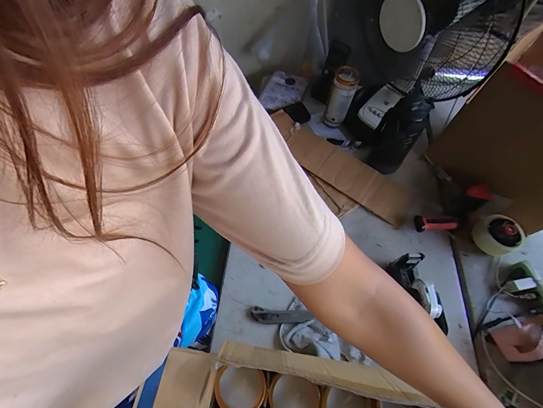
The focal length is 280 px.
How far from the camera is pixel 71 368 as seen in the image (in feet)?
0.84

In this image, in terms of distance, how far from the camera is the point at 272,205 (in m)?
0.20

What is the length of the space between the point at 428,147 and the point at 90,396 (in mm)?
1026

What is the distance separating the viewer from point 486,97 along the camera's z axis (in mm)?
768

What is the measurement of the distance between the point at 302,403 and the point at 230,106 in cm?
48.4

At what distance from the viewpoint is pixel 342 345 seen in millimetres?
631

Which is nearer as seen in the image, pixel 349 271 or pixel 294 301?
pixel 349 271

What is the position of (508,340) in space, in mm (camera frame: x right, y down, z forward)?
(527, 303, 627)

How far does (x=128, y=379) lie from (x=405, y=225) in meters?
0.73

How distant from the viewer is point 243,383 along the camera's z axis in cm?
46.1

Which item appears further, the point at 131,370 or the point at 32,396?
the point at 131,370

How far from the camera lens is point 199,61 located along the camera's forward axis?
0.16 m

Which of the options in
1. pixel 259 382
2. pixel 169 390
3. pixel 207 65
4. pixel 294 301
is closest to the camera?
pixel 207 65

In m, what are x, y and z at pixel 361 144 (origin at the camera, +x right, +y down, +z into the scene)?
(0.287, -0.189, 0.894)

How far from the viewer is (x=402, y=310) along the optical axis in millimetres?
248

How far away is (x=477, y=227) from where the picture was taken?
0.78m

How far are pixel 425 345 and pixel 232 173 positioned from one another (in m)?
0.22

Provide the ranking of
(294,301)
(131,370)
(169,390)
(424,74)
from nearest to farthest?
1. (131,370)
2. (169,390)
3. (294,301)
4. (424,74)

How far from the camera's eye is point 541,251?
82.7cm

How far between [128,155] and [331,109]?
0.81m

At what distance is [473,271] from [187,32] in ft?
2.94

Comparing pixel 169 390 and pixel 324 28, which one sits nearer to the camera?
pixel 169 390

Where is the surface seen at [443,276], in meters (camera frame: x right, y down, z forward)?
(0.454, 0.190, 0.743)
